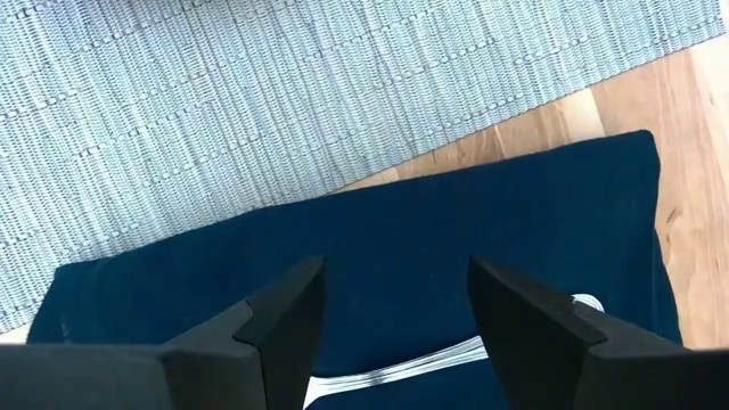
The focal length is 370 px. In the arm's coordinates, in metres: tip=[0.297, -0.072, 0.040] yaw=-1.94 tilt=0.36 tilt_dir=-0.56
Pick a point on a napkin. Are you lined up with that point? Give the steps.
Napkin: at (457, 238)
Going straight down, the gripper lands at: (387, 257)
Gap right in the image ~ 0.028 m
Gap up in the image ~ 0.007 m
Image right, in the arm's axes = (cos(yaw), sin(yaw)) = (cos(-1.94), sin(-1.94)) = (-0.361, -0.933)
Image up, in the arm's axes = (-sin(yaw), cos(yaw)) = (0.933, -0.361)
Move = gap right * image right + gap up * image up = 0.028 * (-0.361, -0.933) + 0.007 * (0.933, -0.361) = (-0.004, -0.029) m
Target = tip + move = (0.297, -0.072) + (-0.004, -0.029) = (0.293, -0.101) m
Length of the move = sqrt((-0.004)**2 + (-0.029)**2) = 0.029 m
Lined up (within 0.02 m)? 0.029 >= 0.02, so no
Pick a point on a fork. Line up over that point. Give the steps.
Fork: at (457, 359)
Going straight down, the gripper lands at: (387, 257)
Gap right in the image ~ 0.030 m
Gap up in the image ~ -0.043 m
Image right, in the arm's axes = (cos(yaw), sin(yaw)) = (cos(-1.94), sin(-1.94)) = (-0.361, -0.933)
Image up, in the arm's axes = (-sin(yaw), cos(yaw)) = (0.933, -0.361)
Move = gap right * image right + gap up * image up = 0.030 * (-0.361, -0.933) + (-0.043) * (0.933, -0.361) = (-0.051, -0.012) m
Target = tip + move = (0.297, -0.072) + (-0.051, -0.012) = (0.246, -0.084) m
Length of the move = sqrt((-0.051)**2 + (-0.012)**2) = 0.052 m
Lined up before the move (within 0.02 m)? 0.052 >= 0.02, so no
